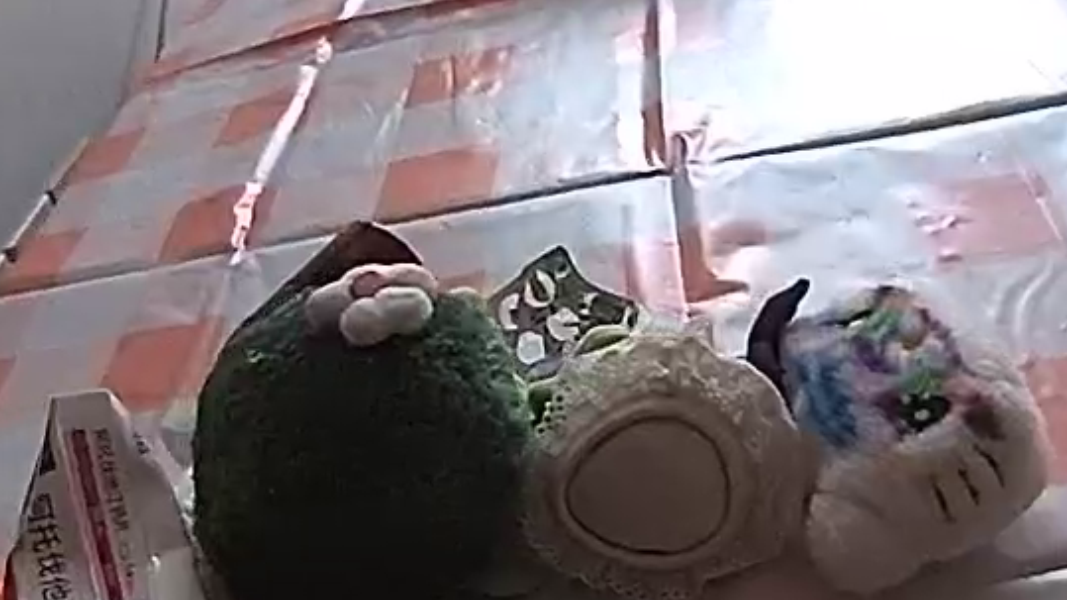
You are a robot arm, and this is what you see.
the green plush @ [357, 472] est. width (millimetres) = 101
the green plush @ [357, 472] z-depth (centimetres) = 29.7
